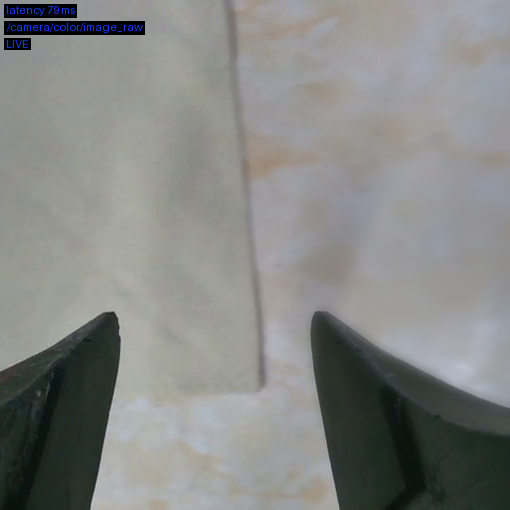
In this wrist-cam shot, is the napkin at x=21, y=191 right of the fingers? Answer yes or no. no
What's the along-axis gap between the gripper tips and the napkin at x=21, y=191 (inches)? 6.8 inches
